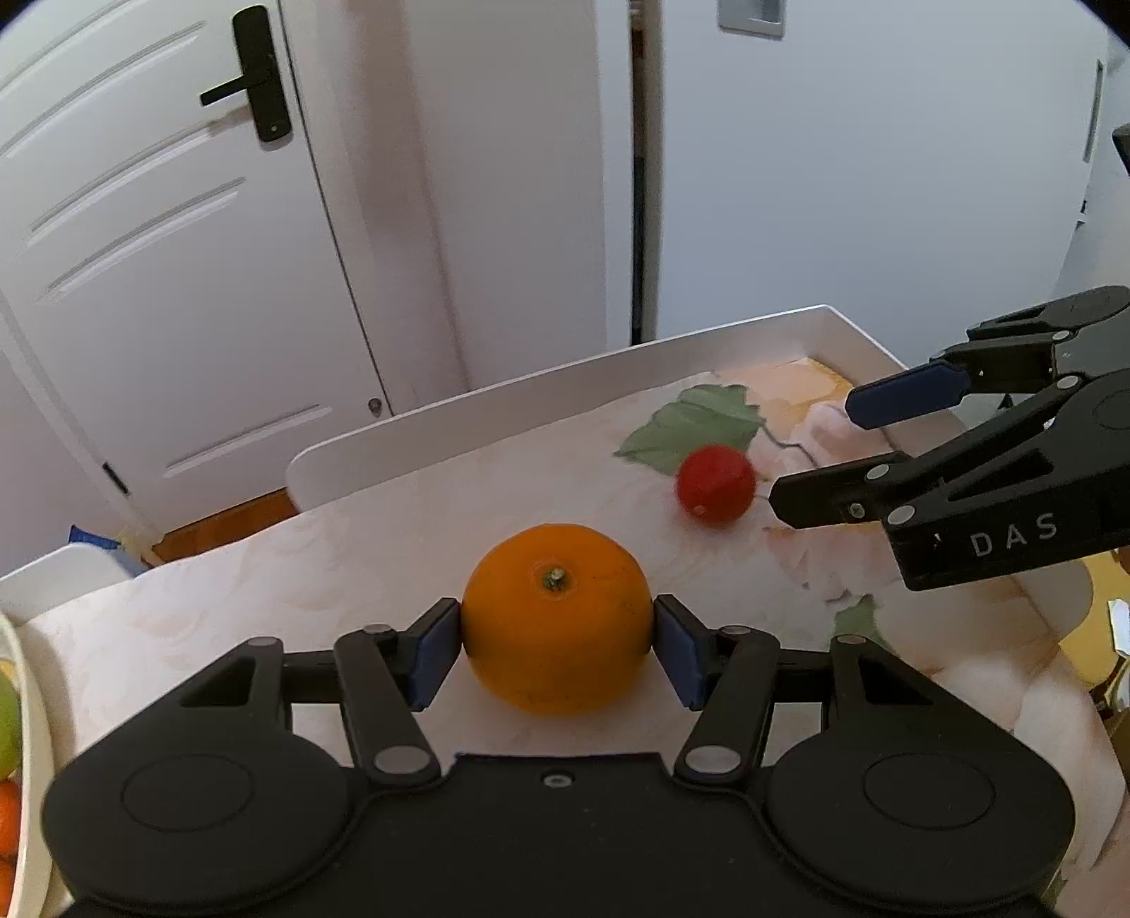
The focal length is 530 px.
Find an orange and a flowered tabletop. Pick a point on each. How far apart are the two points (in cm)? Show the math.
Orange: at (556, 618), depth ≈ 13.2 cm
Flowered tabletop: at (283, 565), depth ≈ 20.1 cm
Offset in the image plane ≈ 11.6 cm
Depth offset = 20.1 - 13.2 = 6.9 cm
Total distance = √(offset in the image plane² + depth offset²) = √(11.6² + 6.9²) = 13.5 cm
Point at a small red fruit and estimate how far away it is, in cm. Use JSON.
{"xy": [715, 484], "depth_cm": 19.2}
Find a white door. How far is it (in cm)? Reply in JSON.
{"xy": [177, 248], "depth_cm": 74.4}
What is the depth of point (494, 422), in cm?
22.3
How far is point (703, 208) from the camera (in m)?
0.265
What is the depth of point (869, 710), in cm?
6.5
